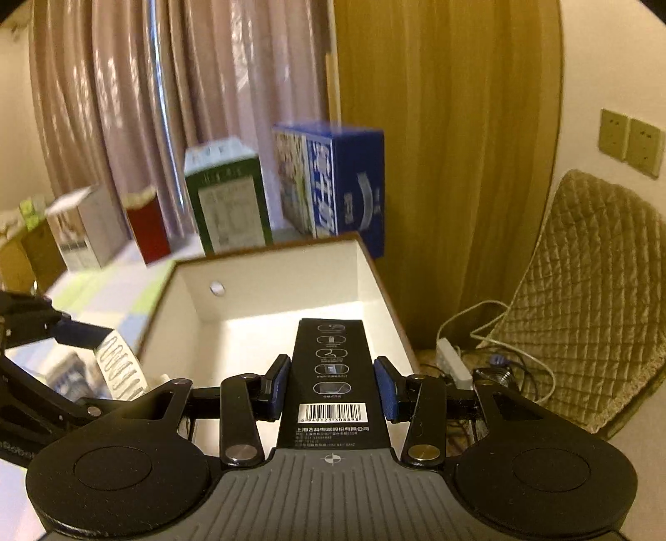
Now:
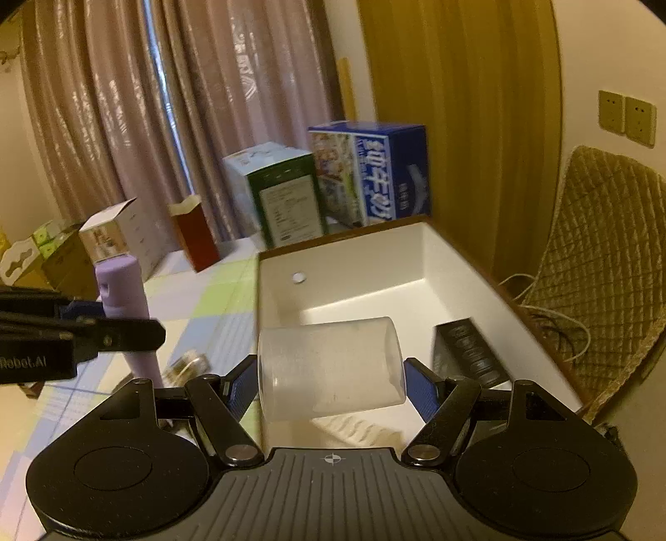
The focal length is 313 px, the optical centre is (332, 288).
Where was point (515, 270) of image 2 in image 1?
[488, 296]
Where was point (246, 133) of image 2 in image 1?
[235, 125]
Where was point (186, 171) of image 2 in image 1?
[172, 157]
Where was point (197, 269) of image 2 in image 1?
[146, 262]
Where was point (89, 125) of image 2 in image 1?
[85, 101]
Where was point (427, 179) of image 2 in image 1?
[380, 192]
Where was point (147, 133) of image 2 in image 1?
[139, 115]
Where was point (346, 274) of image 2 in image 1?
[268, 290]
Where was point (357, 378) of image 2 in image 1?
hidden
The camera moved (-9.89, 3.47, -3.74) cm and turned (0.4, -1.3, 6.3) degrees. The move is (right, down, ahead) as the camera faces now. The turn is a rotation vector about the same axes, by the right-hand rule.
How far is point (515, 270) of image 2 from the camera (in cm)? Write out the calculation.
In image 1: (488, 296)
Lens distortion: too large to triangulate
Depth ≈ 82.0 cm
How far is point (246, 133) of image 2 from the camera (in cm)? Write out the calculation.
In image 1: (235, 125)
Lens distortion: too large to triangulate
Depth ≈ 129.5 cm
